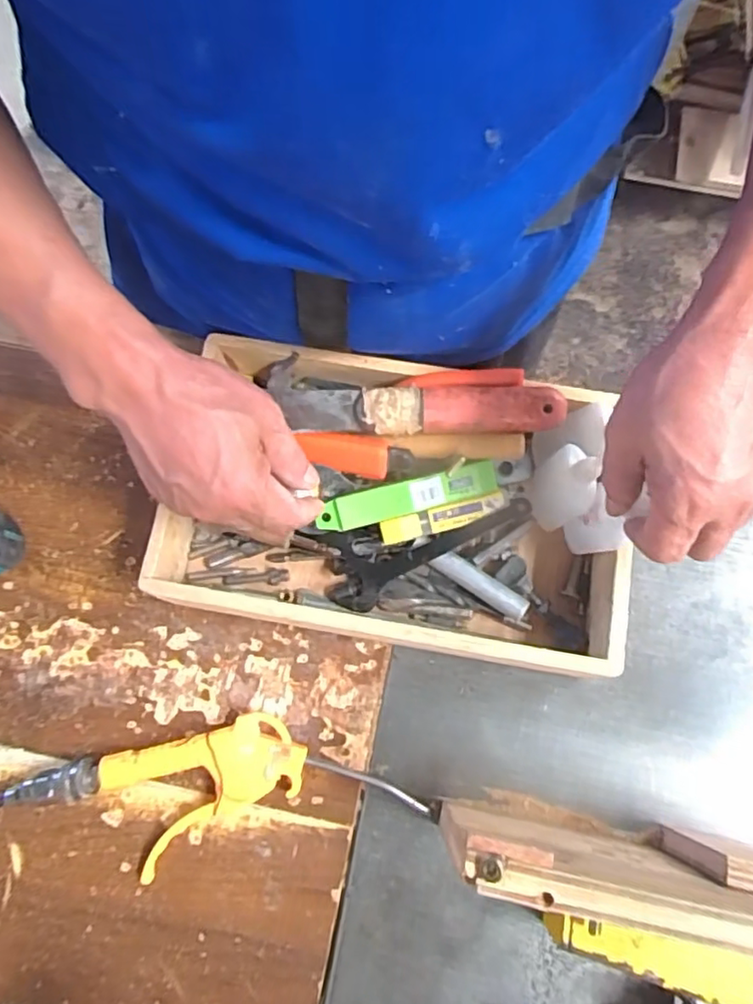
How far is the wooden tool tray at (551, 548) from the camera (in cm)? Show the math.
Endpoints: (157, 505), (631, 591)
Physical span: about 34.7 cm
Span in the image = sqrt((631 - 157)^2 + (591 - 505)^2) = 482 px
Focal length: about 630 px
Depth = focal length * physical span / span in the image = 630 * 34.7 / 482 = 45.4 cm
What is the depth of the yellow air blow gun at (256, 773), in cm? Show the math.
Endpoints: (139, 875), (434, 807)
Physical span: about 21.1 cm
Span in the image = sqrt((434 - 139)^2 + (875 - 807)^2) = 303 px
Depth = focal length * physical span / span in the image = 630 * 21.1 / 303 = 43.9 cm
